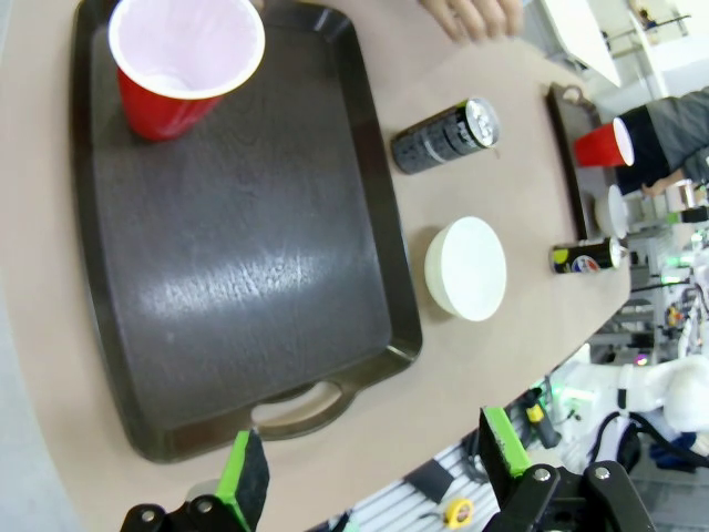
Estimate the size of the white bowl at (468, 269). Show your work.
Real size ≈ 11.1 cm
Opposite edges: (465, 216), (465, 319)
Apparent size = 319 − 216 = 103 px
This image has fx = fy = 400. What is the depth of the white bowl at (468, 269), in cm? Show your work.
Depth = focal length × real size ÷ apparent size = 400 × 11.1 ÷ 103 = 43.1 cm
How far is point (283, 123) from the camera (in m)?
0.35
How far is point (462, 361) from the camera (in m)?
0.45
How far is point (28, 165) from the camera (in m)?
0.23
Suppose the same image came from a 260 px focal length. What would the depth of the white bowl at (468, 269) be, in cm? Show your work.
Depth = focal length × real size ÷ apparent size = 260 × 11.1 ÷ 103 = 28.0 cm
